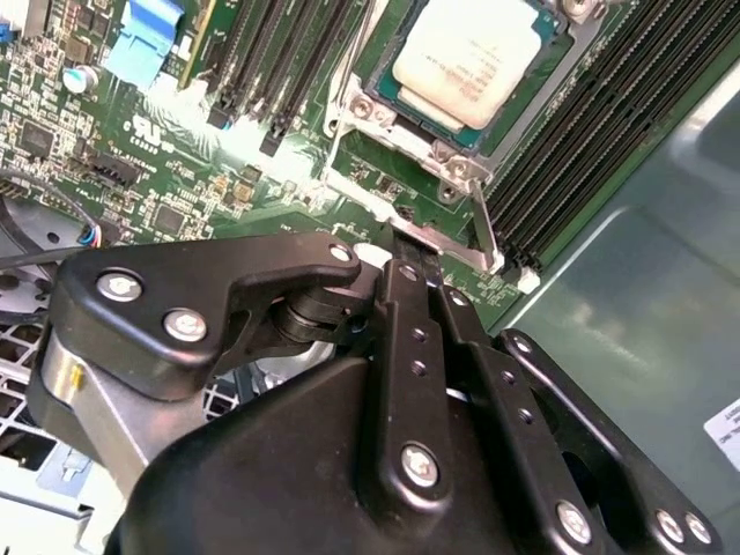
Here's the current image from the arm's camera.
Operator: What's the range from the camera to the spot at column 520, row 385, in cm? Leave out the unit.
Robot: 9.4
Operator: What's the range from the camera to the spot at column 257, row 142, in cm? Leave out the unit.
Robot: 18.6
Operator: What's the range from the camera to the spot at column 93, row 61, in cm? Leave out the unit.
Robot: 17.0
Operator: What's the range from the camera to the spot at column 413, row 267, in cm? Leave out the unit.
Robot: 12.7
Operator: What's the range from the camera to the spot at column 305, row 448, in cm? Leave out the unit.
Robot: 6.5
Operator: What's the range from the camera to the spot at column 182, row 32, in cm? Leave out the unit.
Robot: 16.5
